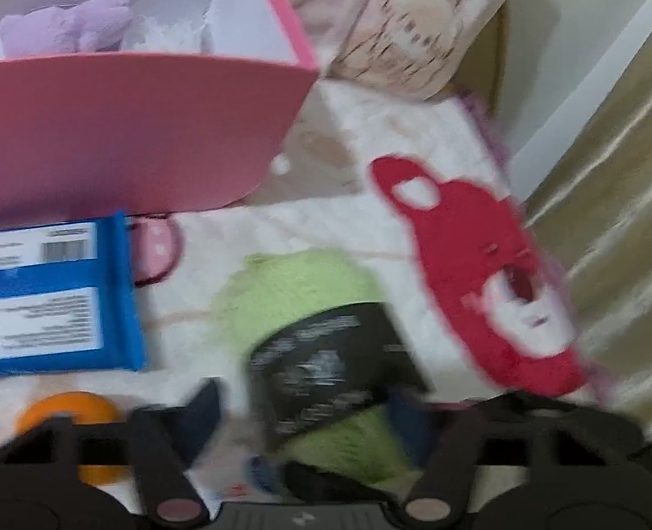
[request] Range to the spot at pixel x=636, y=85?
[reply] 45.6 cm.
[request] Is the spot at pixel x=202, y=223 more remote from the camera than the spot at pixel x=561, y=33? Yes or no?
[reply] No.
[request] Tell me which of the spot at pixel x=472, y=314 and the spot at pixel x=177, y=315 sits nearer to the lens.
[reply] The spot at pixel x=177, y=315.
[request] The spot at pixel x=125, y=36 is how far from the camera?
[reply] 25.6 cm.
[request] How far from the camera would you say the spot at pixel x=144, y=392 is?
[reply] 17.4 cm.
